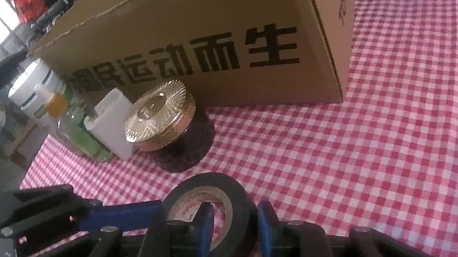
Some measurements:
Input: How much is the width of the gold-topped dark jar? (in millimetres) No need to be exact. Just the number.
Output: 49
Input: What's the camera depth reading for the cardboard box near (239, 7)? (in millimetres) No need to be exact. Just the number.
Output: 152
Input: Report the point-to-point distance between the cardboard box near (239, 7) and the gold-topped dark jar near (167, 124). (in millimetres) No need to be exact. Just the number.
Output: 86
